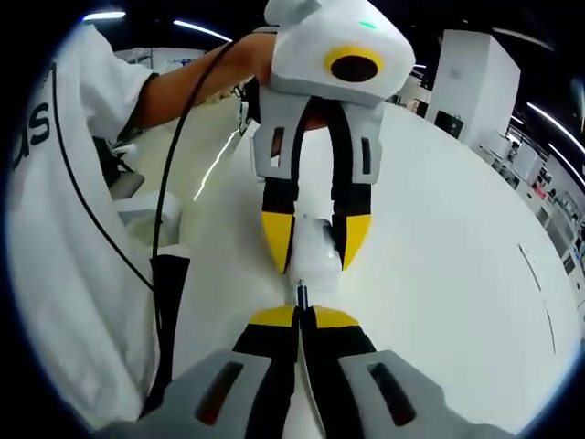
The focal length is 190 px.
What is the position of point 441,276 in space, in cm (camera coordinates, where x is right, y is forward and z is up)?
(15.0, 16.6, -5.9)

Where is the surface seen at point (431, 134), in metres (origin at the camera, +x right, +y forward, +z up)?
(0.621, 0.710, 0.426)

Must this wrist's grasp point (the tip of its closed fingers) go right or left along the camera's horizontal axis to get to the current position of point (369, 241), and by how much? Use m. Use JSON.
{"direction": "right", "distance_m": 0.058}

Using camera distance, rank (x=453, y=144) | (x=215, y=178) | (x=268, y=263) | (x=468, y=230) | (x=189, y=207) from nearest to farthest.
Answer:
(x=268, y=263) < (x=468, y=230) < (x=453, y=144) < (x=189, y=207) < (x=215, y=178)

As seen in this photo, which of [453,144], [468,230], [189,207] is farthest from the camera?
[189,207]

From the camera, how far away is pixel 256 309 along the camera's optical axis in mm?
134

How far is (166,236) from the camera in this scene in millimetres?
337

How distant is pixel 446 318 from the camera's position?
5.15 inches

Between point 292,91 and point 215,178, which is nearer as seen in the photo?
point 292,91

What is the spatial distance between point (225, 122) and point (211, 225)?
3212mm

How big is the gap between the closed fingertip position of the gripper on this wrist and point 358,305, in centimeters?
3.9

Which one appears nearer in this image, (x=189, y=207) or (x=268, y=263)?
(x=268, y=263)

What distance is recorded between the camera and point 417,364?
0.338 ft

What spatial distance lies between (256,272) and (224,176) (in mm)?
165

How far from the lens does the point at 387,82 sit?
79 mm

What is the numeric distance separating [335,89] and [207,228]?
174mm

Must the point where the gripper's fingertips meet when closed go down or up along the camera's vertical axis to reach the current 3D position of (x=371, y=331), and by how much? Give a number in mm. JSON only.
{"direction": "down", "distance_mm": 30}

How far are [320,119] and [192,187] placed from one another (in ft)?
5.759

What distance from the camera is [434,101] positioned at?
218.9cm

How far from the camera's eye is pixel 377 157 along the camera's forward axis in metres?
0.128

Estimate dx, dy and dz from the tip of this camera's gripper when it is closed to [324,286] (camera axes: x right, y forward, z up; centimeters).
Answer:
(0.5, 1.6, 0.6)

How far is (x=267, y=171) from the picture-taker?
0.383ft

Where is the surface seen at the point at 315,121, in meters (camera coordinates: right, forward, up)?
(0.010, 0.144, 0.084)

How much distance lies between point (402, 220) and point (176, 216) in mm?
416

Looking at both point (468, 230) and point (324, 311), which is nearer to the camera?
point (324, 311)

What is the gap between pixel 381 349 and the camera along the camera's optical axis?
115 mm

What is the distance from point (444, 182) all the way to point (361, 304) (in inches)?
14.16
